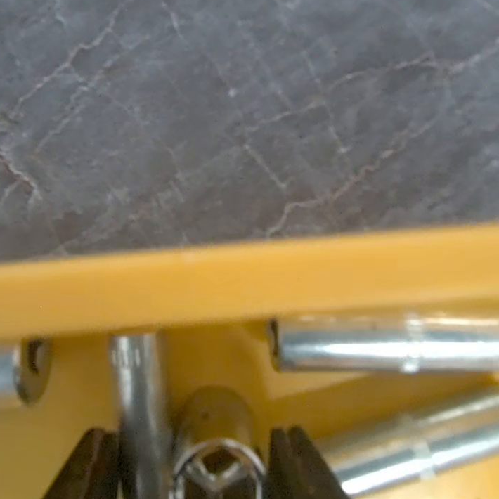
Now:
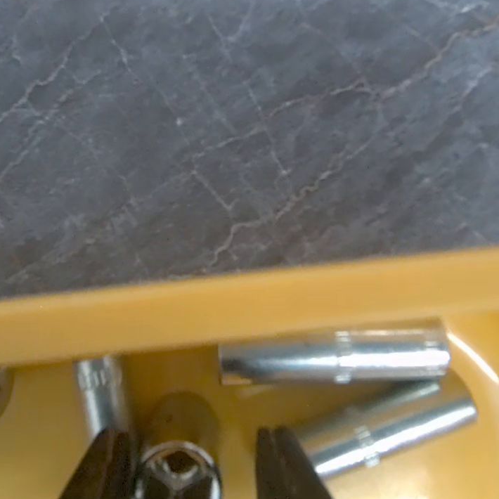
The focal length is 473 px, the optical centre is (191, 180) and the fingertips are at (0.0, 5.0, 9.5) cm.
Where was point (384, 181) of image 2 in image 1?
[449, 162]
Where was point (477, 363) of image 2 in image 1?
out of view
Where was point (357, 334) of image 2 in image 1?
[430, 322]
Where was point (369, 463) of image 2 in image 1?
[423, 476]
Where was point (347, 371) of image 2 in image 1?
[416, 359]
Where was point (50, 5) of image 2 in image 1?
out of view
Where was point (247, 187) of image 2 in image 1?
[303, 164]
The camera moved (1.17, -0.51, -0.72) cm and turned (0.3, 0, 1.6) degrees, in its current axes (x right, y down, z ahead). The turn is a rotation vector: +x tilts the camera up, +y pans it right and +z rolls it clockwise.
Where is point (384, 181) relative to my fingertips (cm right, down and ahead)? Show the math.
Same point in image 1: (449, 162)
Lens distortion: small
With the camera's turn undone = (449, 162) rotated by (-0.3, 0, -1.6) degrees = (448, 157)
Shift in x = 448 − 384 = 64 px
Pixels from centre = 448 − 191 = 257 px
Depth = (focal length × move right − pixels from centre × move ahead) / shift = (473 × 1.17 − 257 × (-0.72)) / 64 = (553.41 − (-185.04)) / 64 = 738.45 / 64 = 11.5 cm
Right of the camera = (x − centre x) × depth / focal length = (384 − 191) × 11.5 / 473 = 4.7 cm
Down from the camera = (y − centre y) × depth / focal length = (181 − 180) × 11.5 / 473 = 0.0 cm
From the fingertips = (right, down, depth) − fingertips = (4.7, 0.0, 11.5) − (0.0, 5.0, 9.5) = (4.7, -5.0, 2.0) cm
Between the fingers? no
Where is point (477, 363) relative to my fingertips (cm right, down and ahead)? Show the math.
Same point in image 1: out of view, so can't triangulate
Depth by eye ≈ 10.7 cm
Right of the camera ≈ 6.5 cm
Down from the camera ≈ 3.9 cm
From the fingertips = (right, down, depth) − fingertips = (6.5, 3.9, 10.7) − (0.0, 5.0, 9.5) = (6.5, -1.1, 1.2) cm
Between the fingers? no
